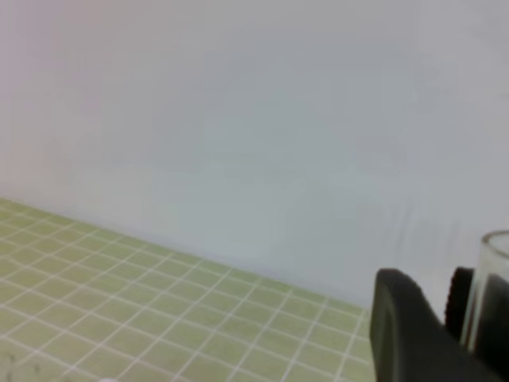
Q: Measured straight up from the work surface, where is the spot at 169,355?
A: It's 0.000 metres up.
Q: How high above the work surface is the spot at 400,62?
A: It's 0.311 metres up.
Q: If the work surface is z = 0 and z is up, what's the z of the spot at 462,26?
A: It's 0.352 metres up.
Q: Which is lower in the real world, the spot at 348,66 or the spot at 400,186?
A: The spot at 400,186 is lower.
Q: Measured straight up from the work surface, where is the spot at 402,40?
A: Its height is 0.333 metres.
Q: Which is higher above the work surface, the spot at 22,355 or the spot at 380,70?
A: The spot at 380,70 is higher.
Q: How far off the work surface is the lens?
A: The camera is at 0.341 metres.
